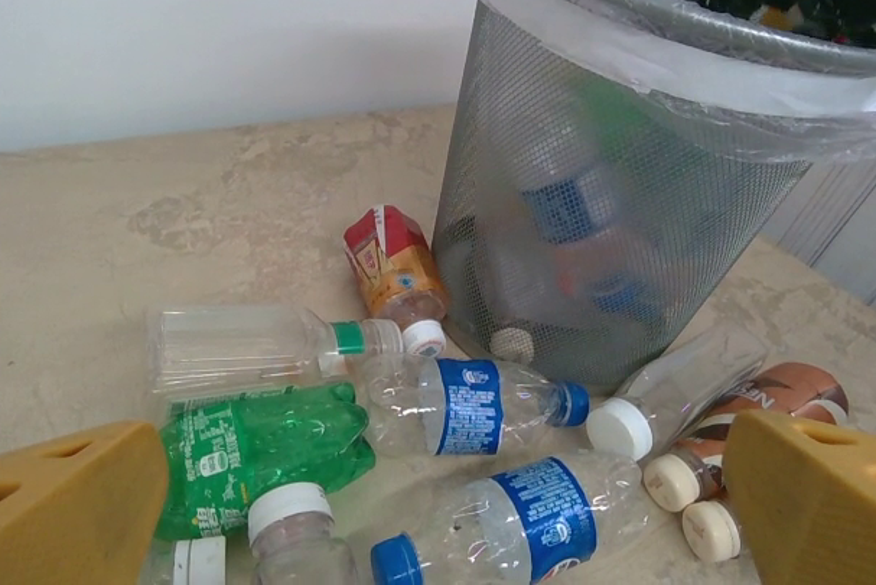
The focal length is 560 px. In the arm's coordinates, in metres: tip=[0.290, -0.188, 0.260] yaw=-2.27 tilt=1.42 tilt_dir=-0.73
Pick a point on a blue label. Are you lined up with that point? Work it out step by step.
Blue label: pixel (547, 497)
Spot straight below the gripper: below the picture
Gap right in the picture ≈ 0.098 m
Gap up in the picture ≈ 0.106 m
Picture right, in the arm's axes = (cos(yaw), sin(yaw)) = (cos(-2.27), sin(-2.27)) = (-0.644, -0.765)
Picture up, in the arm's axes = (-sin(yaw), cos(yaw)) = (0.765, -0.644)
Move = gap right * picture right + gap up * picture up = 0.098 * (-0.644, -0.765) + 0.106 * (0.765, -0.644) = (0.018, -0.143) m
Goal = tip + move = (0.290, -0.188) + (0.018, -0.143) = (0.308, -0.331) m
Length of the move = sqrt(0.018^2 + (-0.143)^2) = 0.144 m
Lined up (within 0.02 m)? 0.144 >= 0.02, so no
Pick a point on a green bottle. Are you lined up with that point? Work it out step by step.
Green bottle: pixel (233, 451)
Spot straight below the gripper: below the picture
Gap right in the picture ≈ -0.069 m
Gap up in the picture ≈ 0.119 m
Picture right, in the arm's axes = (cos(yaw), sin(yaw)) = (cos(-2.27), sin(-2.27)) = (-0.644, -0.765)
Picture up, in the arm's axes = (-sin(yaw), cos(yaw)) = (0.765, -0.644)
Move = gap right * picture right + gap up * picture up = -0.069 * (-0.644, -0.765) + 0.119 * (0.765, -0.644) = (0.135, -0.024) m
Goal = tip + move = (0.290, -0.188) + (0.135, -0.024) = (0.425, -0.212) m
Length of the move = sqrt(0.135^2 + (-0.024)^2) = 0.137 m
Lined up (within 0.02 m)? 0.137 >= 0.02, so no
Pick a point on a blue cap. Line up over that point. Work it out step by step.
Blue cap: pixel (573, 397)
Spot straight below the gripper: below the picture
Gap right in the picture ≈ 0.139 m
Gap up in the picture ≈ 0.197 m
Picture right, in the arm's axes = (cos(yaw), sin(yaw)) = (cos(-2.27), sin(-2.27)) = (-0.644, -0.765)
Picture up, in the arm's axes = (-sin(yaw), cos(yaw)) = (0.765, -0.644)
Move = gap right * picture right + gap up * picture up = 0.139 * (-0.644, -0.765) + 0.197 * (0.765, -0.644) = (0.061, -0.233) m
Goal = tip + move = (0.290, -0.188) + (0.061, -0.233) = (0.351, -0.421) m
Length of the move = sqrt(0.061^2 + (-0.233)^2) = 0.241 m
Lined up to begin with (within 0.02 m)? 0.241 >= 0.02, so no
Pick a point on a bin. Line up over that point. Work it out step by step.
Bin: pixel (634, 130)
Spot straight below the gripper: below the picture
Gap right in the picture ≈ 0.105 m
Gap up in the picture ≈ 0.210 m
Picture right, in the arm's axes = (cos(yaw), sin(yaw)) = (cos(-2.27), sin(-2.27)) = (-0.644, -0.765)
Picture up, in the arm's axes = (-sin(yaw), cos(yaw)) = (0.765, -0.644)
Move = gap right * picture right + gap up * picture up = 0.105 * (-0.644, -0.765) + 0.210 * (0.765, -0.644) = (0.093, -0.216) m
Goal = tip + move = (0.290, -0.188) + (0.093, -0.216) = (0.383, -0.404) m
Length of the move = sqrt(0.093^2 + (-0.216)^2) = 0.235 m
Lined up to begin with (within 0.02 m)? 0.235 >= 0.02, so no
